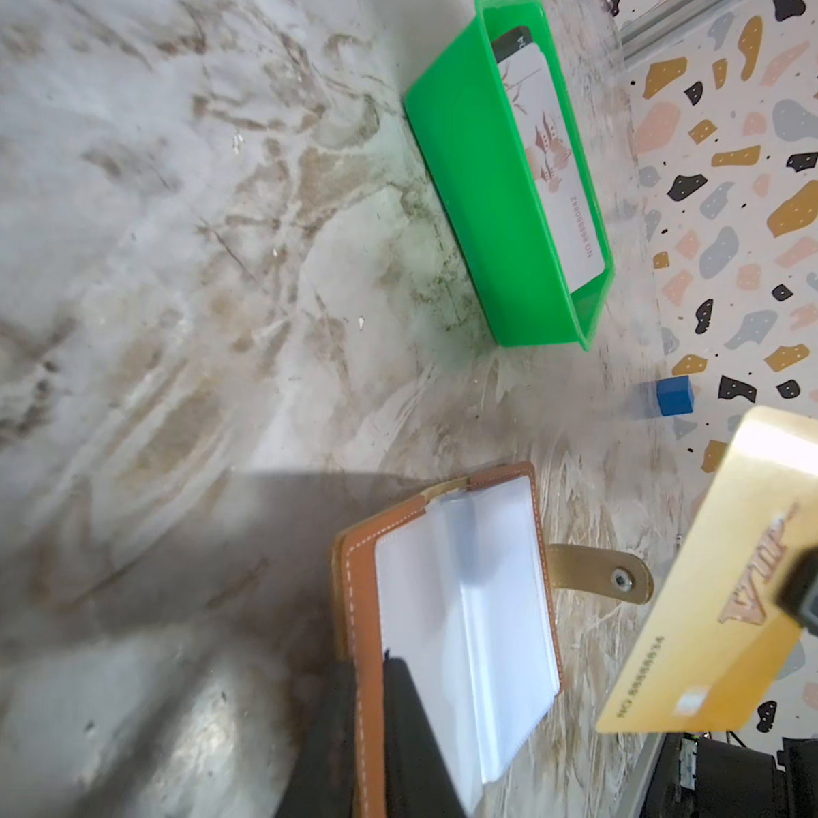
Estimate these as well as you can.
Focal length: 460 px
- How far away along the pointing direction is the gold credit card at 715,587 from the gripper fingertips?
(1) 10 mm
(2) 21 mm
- 2
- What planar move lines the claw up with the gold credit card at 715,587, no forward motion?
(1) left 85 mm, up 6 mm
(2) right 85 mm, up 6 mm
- 2
